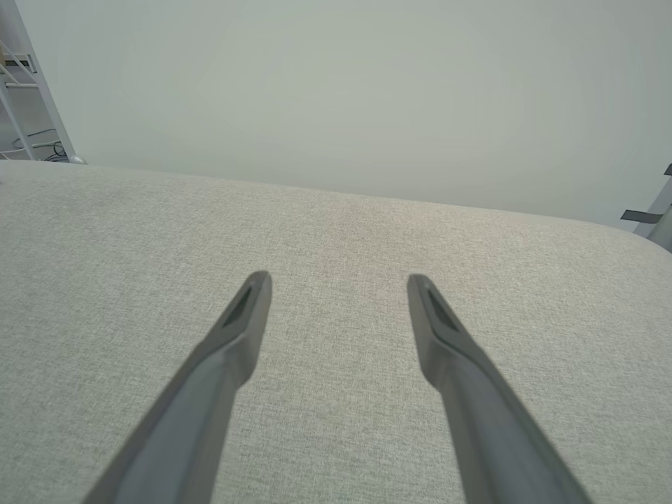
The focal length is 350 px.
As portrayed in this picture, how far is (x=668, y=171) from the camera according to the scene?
0.551 meters

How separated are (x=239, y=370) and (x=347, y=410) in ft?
0.506

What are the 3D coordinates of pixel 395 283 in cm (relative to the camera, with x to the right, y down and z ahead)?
(5.3, 2.8, 30.7)

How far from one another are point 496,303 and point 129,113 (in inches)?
28.78

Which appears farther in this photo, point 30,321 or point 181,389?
point 30,321

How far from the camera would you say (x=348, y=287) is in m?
0.298

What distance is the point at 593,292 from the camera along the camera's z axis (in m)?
0.322

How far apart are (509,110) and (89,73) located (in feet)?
2.489

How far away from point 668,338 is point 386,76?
478 millimetres

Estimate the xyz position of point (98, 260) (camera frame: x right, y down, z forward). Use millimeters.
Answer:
(-216, 7, 303)

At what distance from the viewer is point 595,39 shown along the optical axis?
1.522 feet

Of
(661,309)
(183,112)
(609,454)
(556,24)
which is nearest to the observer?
(609,454)

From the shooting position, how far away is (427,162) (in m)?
0.615

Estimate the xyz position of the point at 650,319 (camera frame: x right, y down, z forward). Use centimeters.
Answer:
(27.9, 6.0, 30.2)

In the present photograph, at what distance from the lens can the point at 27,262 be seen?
296 millimetres

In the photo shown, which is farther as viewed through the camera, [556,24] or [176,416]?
[556,24]

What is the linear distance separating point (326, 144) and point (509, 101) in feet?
0.999

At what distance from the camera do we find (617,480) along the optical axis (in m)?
0.197

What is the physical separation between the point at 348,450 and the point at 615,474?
0.159 metres

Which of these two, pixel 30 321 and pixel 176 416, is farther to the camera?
pixel 30 321

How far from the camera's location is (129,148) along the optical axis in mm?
713

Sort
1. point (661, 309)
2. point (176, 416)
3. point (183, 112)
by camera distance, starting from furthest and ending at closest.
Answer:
point (183, 112)
point (661, 309)
point (176, 416)

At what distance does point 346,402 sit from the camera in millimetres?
219
